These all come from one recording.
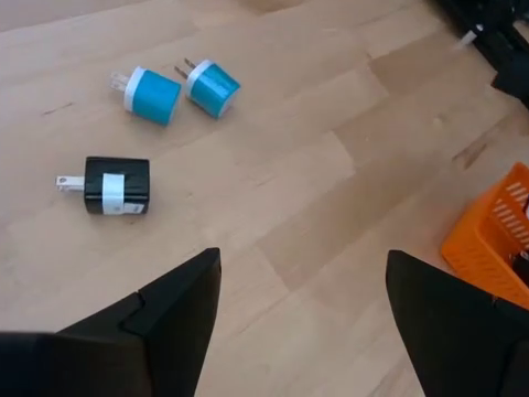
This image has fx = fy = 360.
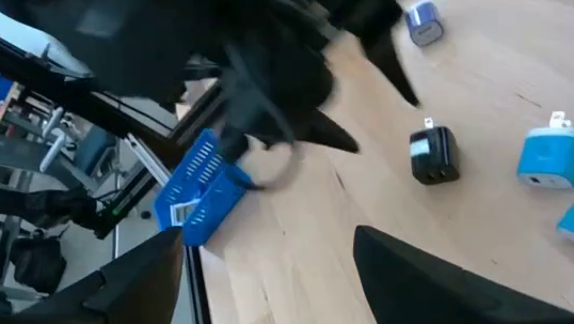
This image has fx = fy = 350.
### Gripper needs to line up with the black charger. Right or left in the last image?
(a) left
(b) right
b

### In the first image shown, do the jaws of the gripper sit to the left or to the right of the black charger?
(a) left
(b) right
b

